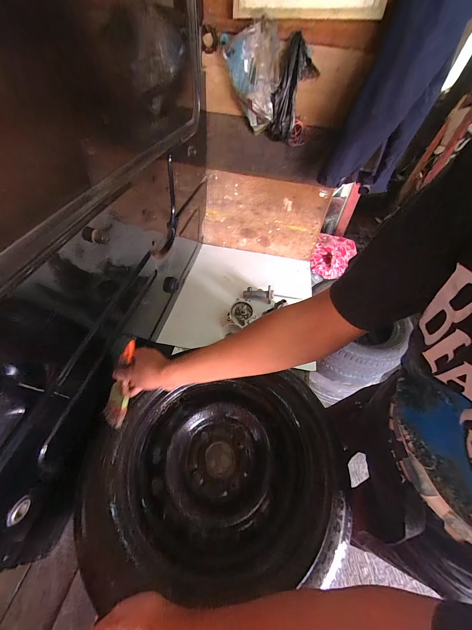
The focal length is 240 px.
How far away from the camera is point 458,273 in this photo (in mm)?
225

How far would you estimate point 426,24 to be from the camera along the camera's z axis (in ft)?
1.75

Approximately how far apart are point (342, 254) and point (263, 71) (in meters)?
1.44

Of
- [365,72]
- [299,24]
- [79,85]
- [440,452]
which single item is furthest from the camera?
[79,85]

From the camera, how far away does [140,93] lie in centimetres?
81.2

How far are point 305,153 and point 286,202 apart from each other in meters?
0.18

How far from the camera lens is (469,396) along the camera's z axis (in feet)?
0.80

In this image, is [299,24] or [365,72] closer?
[299,24]

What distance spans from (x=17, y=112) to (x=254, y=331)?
3.998 feet

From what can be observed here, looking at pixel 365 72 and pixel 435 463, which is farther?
pixel 365 72

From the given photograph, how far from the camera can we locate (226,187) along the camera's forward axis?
3.350 ft

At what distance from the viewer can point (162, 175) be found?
1.00 meters

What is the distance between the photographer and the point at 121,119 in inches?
39.47

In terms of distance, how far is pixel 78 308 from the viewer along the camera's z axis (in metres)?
0.80

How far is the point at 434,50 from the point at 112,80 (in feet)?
2.96

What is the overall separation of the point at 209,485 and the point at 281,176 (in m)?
1.04

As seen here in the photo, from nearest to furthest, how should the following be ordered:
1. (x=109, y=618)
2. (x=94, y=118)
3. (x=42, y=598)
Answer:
(x=109, y=618), (x=42, y=598), (x=94, y=118)

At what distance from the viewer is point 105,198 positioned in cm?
44.1

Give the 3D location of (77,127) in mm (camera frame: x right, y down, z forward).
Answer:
(-684, -806, 1041)

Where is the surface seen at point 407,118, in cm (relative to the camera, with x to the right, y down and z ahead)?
(49.6, -56.9, 70.0)

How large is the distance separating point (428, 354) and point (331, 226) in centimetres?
236.9

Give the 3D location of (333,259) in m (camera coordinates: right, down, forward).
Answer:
(0.751, -0.428, 1.866)

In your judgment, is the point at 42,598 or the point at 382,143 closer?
the point at 42,598
